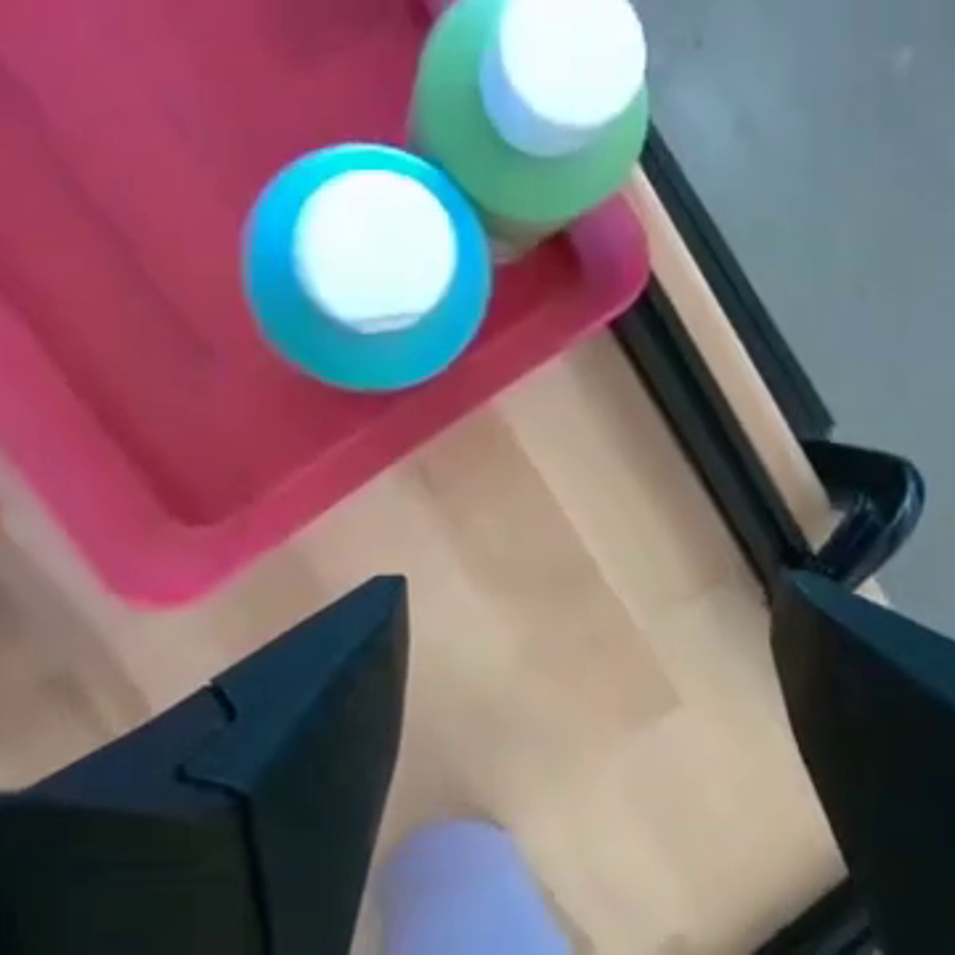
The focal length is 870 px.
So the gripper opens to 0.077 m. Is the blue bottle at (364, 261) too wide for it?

no

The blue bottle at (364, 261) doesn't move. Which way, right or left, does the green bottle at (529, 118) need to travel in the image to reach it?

left

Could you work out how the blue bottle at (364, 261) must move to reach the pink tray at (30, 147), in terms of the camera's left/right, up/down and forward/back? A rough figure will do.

left 0.14 m, up 0.07 m, forward 0.13 m

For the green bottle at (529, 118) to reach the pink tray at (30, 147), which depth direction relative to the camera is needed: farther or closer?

farther

